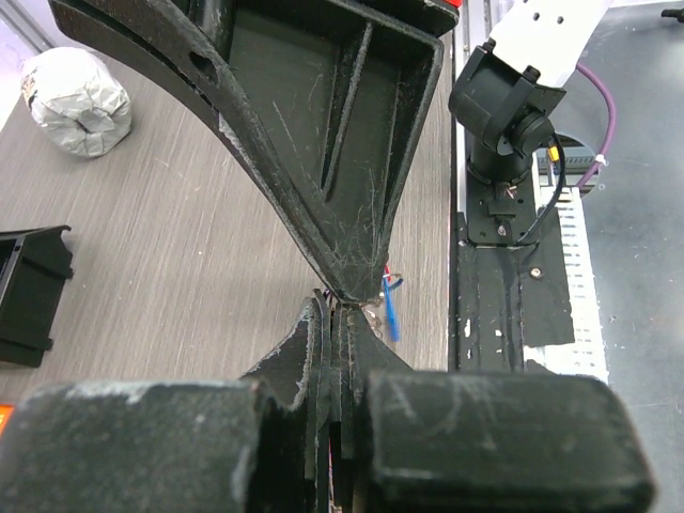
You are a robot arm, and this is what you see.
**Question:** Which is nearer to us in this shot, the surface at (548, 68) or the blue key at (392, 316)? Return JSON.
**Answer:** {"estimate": "surface at (548, 68)"}

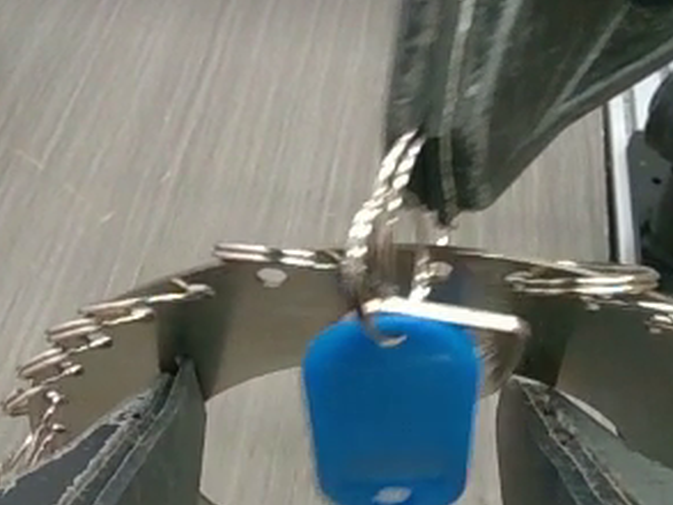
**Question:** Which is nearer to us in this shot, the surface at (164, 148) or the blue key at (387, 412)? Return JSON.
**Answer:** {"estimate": "blue key at (387, 412)"}

